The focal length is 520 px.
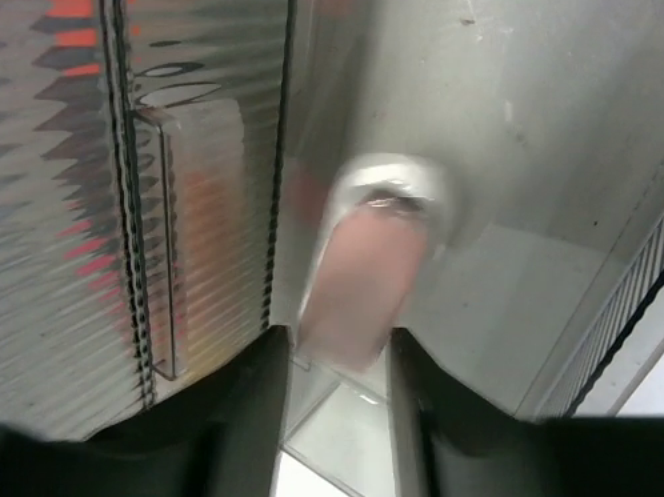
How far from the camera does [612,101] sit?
5.81 inches

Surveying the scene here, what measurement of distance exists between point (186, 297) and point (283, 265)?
0.157 feet

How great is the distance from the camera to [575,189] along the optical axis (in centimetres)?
16.3

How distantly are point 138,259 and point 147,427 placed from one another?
0.050m

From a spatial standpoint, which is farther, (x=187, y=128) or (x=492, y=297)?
(x=492, y=297)

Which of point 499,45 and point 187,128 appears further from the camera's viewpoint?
point 499,45

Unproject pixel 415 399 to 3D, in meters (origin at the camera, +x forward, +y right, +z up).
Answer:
(0.089, 0.015, -0.026)

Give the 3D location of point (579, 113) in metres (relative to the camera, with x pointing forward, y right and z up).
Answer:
(0.154, 0.074, 0.040)

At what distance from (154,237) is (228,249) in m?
0.029

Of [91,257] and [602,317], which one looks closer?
[91,257]

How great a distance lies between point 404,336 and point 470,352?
0.091 meters

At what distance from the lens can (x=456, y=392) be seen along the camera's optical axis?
0.091 metres

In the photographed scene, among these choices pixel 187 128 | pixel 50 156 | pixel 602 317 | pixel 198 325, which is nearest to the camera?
pixel 50 156

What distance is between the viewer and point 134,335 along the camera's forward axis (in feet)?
0.415

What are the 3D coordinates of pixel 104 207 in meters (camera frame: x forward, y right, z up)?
(0.105, -0.045, 0.008)

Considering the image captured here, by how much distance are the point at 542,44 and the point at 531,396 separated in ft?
0.426

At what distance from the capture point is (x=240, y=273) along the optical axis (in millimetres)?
157

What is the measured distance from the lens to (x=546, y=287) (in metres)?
0.180

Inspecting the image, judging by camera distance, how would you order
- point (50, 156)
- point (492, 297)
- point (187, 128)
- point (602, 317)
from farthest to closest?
point (492, 297) → point (602, 317) → point (187, 128) → point (50, 156)

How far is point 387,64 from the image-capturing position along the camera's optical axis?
0.181 metres

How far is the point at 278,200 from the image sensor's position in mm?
158

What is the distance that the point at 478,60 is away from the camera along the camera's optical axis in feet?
0.541

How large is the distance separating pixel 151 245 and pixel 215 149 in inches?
1.06
